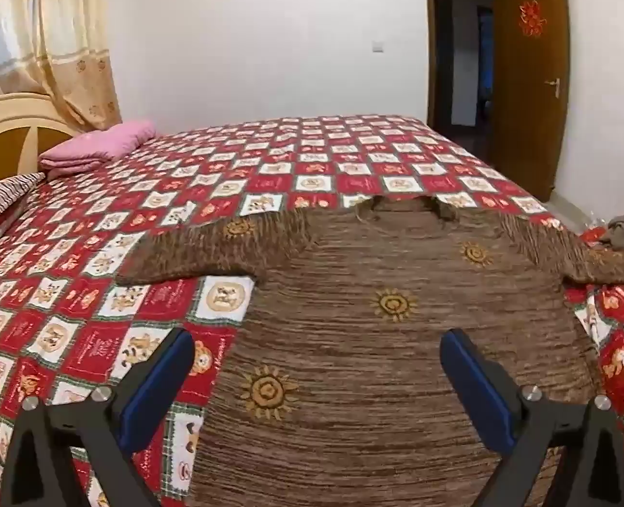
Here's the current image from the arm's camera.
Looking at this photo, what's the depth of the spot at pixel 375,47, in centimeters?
188.1 centimeters
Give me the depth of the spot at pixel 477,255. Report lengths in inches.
14.8 inches
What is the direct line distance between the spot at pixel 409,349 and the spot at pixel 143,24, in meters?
2.504 meters
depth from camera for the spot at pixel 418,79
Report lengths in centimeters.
202.7 centimeters
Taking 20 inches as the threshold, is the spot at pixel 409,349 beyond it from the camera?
no
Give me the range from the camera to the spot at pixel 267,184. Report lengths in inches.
24.8 inches
